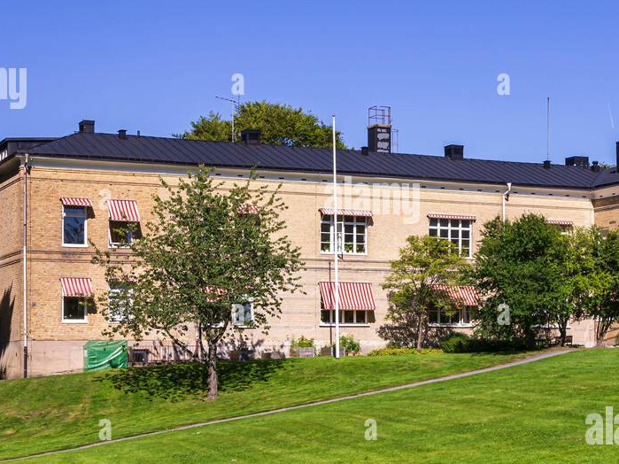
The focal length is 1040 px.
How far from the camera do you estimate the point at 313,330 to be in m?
52.0

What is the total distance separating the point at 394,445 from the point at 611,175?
3621 cm

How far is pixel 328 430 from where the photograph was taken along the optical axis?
29.3 meters

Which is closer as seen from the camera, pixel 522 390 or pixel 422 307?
pixel 522 390

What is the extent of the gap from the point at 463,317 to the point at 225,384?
55.5 ft

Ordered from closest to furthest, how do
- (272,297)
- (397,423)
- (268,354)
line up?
1. (397,423)
2. (272,297)
3. (268,354)

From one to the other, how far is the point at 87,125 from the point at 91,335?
11.4 metres

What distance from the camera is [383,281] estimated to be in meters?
52.9

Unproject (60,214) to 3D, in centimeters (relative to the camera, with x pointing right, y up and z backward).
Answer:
(-1133, 78, -4840)

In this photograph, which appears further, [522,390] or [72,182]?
[72,182]

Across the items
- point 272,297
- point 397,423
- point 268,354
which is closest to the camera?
point 397,423

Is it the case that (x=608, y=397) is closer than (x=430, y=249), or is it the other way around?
(x=608, y=397)

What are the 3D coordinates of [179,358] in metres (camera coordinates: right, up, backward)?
(-6.06, -5.89, -49.08)

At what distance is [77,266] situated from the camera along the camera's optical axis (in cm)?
4855

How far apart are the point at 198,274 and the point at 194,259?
598mm

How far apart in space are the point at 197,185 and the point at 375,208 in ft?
48.5

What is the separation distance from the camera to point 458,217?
5482cm

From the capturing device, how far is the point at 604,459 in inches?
784

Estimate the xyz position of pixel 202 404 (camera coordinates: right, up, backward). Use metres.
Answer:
(-3.96, -6.39, -38.97)

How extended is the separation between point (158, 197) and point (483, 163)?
78.2 feet

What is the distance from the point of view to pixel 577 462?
1978 cm

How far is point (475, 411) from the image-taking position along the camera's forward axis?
2997cm

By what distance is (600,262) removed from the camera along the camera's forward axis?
4758 cm
